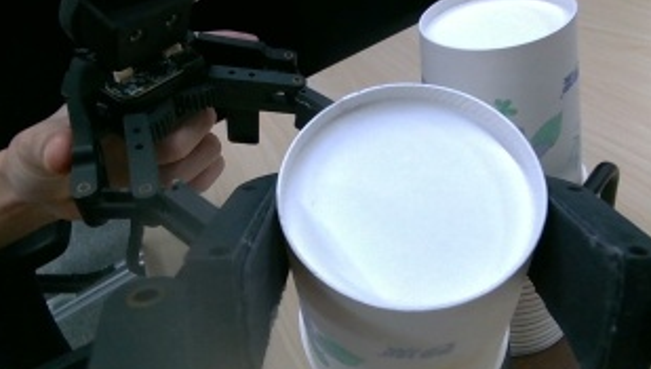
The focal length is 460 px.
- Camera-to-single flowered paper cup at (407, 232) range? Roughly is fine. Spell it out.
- eight centimetres
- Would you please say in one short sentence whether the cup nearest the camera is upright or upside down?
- It is upside down, with its base facing up.
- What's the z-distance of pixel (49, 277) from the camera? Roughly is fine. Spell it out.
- one hundred twenty-eight centimetres
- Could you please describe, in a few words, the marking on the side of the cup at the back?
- Green leaf-like print and dark lettering
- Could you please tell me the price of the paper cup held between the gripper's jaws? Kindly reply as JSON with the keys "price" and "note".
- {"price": null, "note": "The price can't be told from the photo."}
